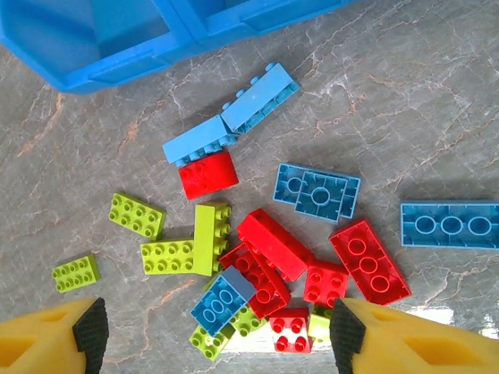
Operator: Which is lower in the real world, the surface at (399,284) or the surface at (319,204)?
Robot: the surface at (399,284)
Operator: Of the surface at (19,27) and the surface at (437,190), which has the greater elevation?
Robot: the surface at (19,27)
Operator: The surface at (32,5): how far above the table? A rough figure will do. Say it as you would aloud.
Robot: seventy-eight millimetres
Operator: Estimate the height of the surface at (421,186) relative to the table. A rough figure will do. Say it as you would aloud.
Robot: zero millimetres
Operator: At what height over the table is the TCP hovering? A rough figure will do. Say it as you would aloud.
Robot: two hundred twenty-four millimetres
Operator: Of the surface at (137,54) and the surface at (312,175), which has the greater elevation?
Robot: the surface at (137,54)
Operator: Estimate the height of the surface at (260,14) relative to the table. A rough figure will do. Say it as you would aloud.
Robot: fifty-three millimetres
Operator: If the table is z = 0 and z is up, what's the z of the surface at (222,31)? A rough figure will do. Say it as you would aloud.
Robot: fifty-three millimetres
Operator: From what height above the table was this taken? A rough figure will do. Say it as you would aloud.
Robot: three hundred seven millimetres
